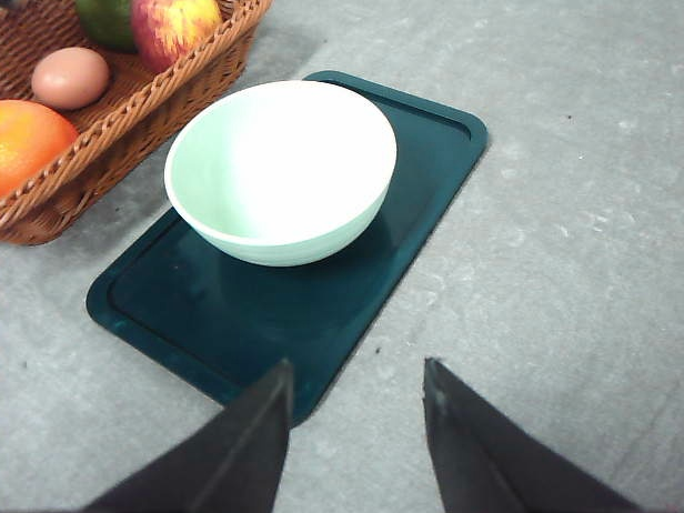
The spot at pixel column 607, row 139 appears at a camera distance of 14.3 in.
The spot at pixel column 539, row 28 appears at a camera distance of 17.6 in.
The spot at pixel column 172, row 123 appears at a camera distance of 15.4 in.
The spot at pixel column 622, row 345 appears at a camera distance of 10.8 in.
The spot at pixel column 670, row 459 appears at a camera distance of 9.4 in.
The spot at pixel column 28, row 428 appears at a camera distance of 10.9 in.
